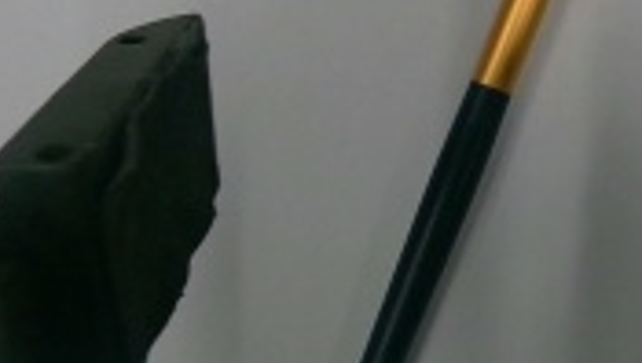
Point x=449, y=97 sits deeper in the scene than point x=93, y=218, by 7 cm.
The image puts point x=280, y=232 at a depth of 16 cm.
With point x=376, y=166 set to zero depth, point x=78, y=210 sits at -7 cm.
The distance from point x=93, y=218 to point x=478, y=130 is 8 cm.
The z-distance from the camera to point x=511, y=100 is 14 cm.
